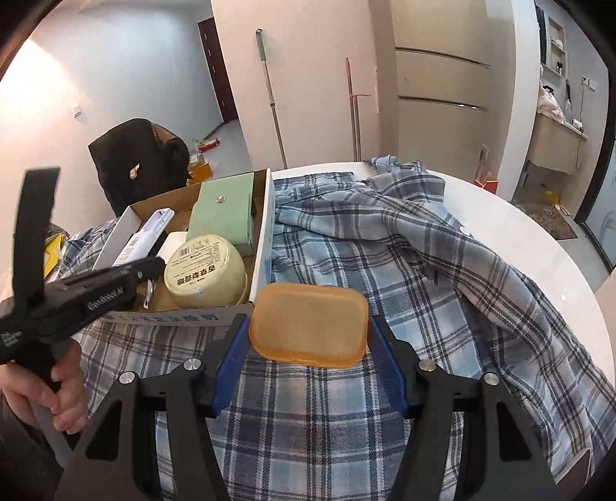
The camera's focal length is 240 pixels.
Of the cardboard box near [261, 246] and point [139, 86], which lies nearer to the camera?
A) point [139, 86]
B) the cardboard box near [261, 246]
B
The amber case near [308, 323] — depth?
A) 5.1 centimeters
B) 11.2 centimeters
B
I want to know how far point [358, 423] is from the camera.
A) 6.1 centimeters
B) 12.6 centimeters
B
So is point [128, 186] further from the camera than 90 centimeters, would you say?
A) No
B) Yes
B
